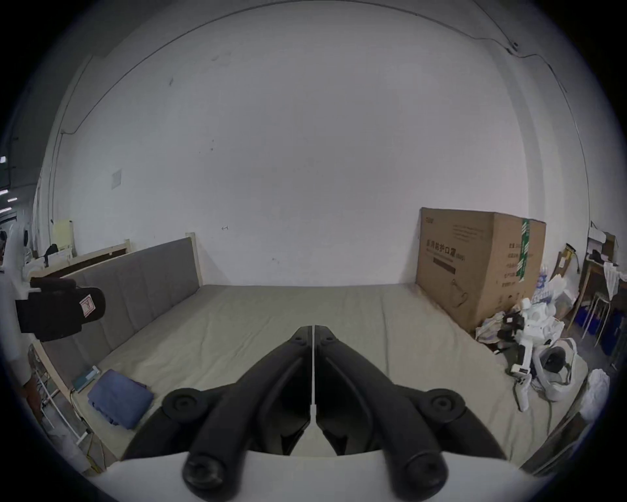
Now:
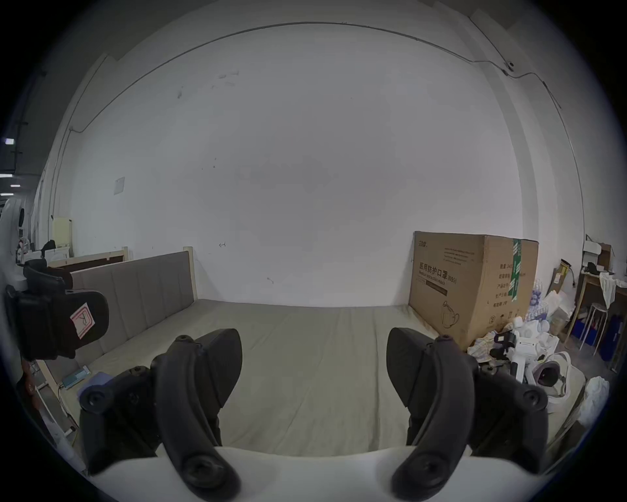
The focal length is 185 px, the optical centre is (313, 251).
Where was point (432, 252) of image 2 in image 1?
[440, 229]
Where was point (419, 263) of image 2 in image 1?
[426, 240]
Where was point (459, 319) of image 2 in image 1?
[468, 298]
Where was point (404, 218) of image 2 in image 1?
[410, 194]
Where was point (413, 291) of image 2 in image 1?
[421, 268]
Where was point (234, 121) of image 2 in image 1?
[230, 102]
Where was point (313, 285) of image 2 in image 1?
[319, 264]
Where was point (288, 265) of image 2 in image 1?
[293, 245]
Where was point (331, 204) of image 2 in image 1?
[335, 181]
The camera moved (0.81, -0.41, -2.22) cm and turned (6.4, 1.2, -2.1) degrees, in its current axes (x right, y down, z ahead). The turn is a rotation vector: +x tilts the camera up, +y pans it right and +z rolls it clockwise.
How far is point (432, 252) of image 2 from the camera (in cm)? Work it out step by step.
Same point in image 1: (440, 229)
Lens distortion: too large to triangulate
Depth by eye: about 87.2 cm
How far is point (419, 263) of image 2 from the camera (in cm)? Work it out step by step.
Same point in image 1: (426, 240)
Lens distortion: too large to triangulate
Depth by eye: about 101.9 cm
